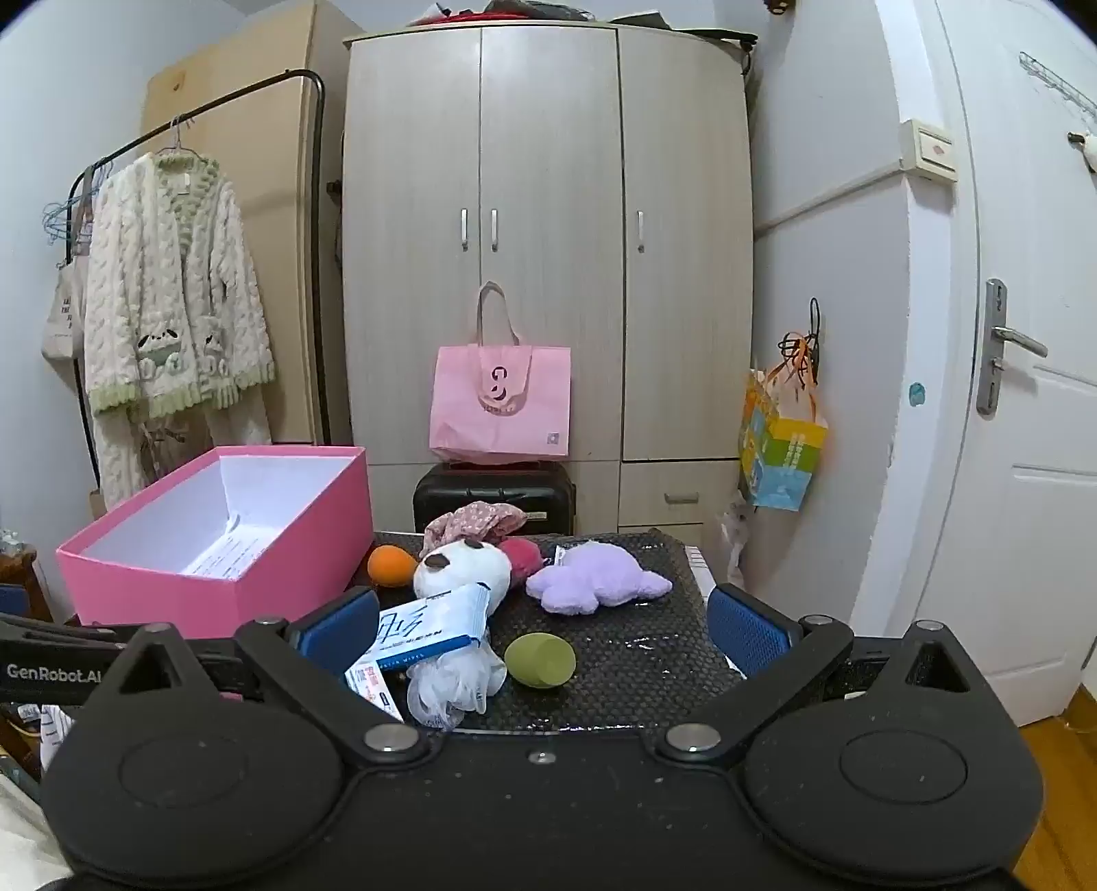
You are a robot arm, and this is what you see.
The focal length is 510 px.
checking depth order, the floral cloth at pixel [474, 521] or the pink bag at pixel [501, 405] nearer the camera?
the floral cloth
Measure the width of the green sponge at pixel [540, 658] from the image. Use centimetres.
around 5.0 cm
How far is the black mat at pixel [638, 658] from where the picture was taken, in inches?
around 14.8 in
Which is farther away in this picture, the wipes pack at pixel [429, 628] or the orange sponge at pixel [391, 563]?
the orange sponge
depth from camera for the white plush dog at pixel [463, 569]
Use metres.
around 0.400 m
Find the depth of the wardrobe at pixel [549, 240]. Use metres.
around 1.138 m
